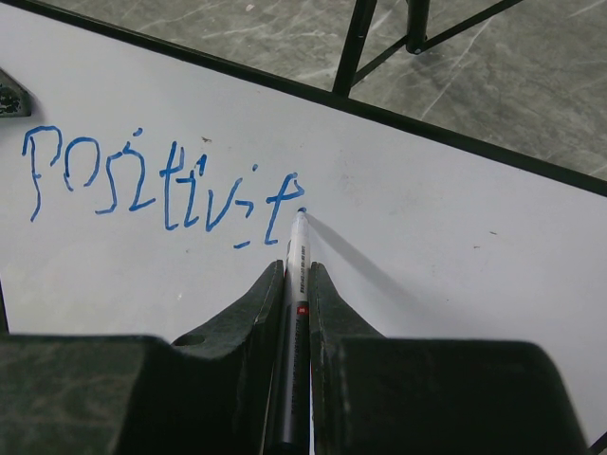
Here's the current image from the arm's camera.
(1) I'm trying to figure out if the spot at pixel x=139, y=271 or the spot at pixel x=260, y=213 is closer to the camera. Which?
Solution: the spot at pixel x=260, y=213
(2) I'm trying to figure out if the spot at pixel x=195, y=334 or the spot at pixel x=166, y=83 is closer to the camera. Which?
Solution: the spot at pixel x=195, y=334
(3) I'm trying to figure out if the spot at pixel x=71, y=203 or the spot at pixel x=266, y=416 is closer to the camera. Which?
Solution: the spot at pixel x=266, y=416
(4) Tell me the distance from the viewpoint to the spot at pixel x=530, y=393. A rough figure will do.
Solution: 3 cm
